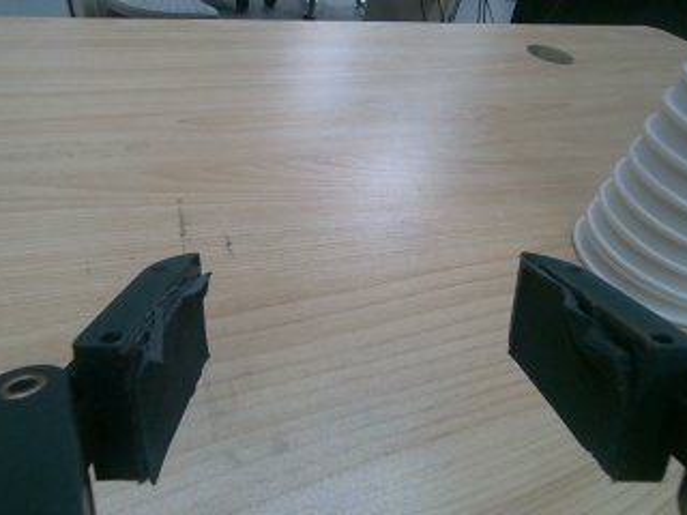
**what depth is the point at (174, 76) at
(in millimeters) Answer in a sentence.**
Along the camera's viewing axis, the point at (174, 76) is 338 mm out.

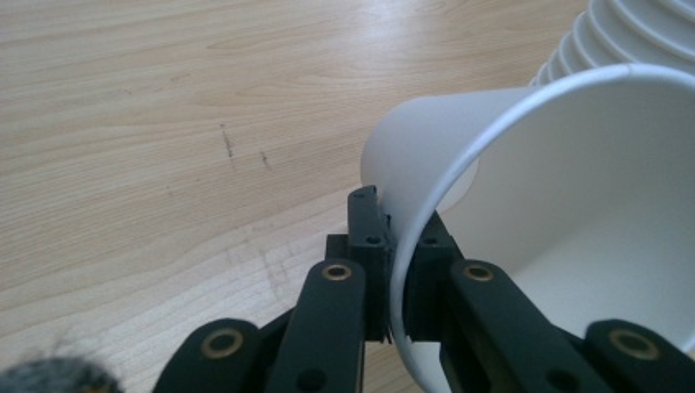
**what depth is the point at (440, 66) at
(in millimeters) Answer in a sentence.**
Along the camera's viewing axis, the point at (440, 66) is 308 mm out.

